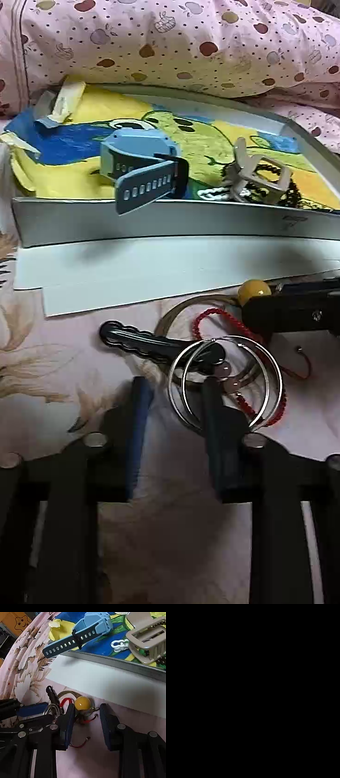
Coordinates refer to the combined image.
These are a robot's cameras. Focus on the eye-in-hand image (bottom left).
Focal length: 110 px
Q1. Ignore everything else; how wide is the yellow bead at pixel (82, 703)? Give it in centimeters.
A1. 1.8 cm

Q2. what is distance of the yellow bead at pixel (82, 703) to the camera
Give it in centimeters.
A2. 11.3 cm

